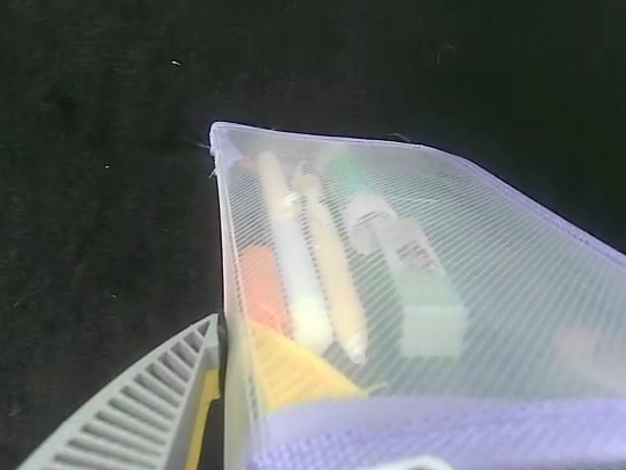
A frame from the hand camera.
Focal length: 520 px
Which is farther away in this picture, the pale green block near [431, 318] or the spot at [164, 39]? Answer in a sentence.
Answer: Between the pale green block near [431, 318] and the spot at [164, 39], the greater distance from the camera belongs to the spot at [164, 39].
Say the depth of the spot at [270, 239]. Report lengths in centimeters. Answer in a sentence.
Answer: The spot at [270, 239] is at a depth of 16.9 cm.
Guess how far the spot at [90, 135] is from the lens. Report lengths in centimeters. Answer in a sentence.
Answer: The spot at [90, 135] has a depth from the camera of 24.4 cm.
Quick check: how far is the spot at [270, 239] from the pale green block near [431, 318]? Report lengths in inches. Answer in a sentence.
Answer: The pale green block near [431, 318] lies at a distance from the spot at [270, 239] of about 2.3 in.
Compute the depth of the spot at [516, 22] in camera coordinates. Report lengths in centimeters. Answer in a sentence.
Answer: The spot at [516, 22] appears at a camera distance of 27.1 cm.
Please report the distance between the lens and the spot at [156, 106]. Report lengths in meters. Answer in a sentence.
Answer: In this image, the depth of the spot at [156, 106] is roughly 0.247 m.
